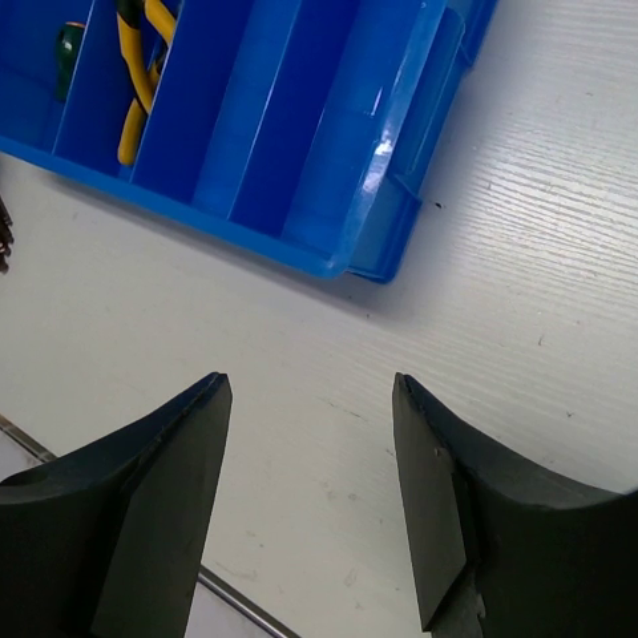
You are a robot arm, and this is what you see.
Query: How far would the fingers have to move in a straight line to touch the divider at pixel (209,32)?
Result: 295 millimeters
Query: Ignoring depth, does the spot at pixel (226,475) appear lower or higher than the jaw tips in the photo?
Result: lower
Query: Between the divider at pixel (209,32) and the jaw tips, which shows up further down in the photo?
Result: the jaw tips
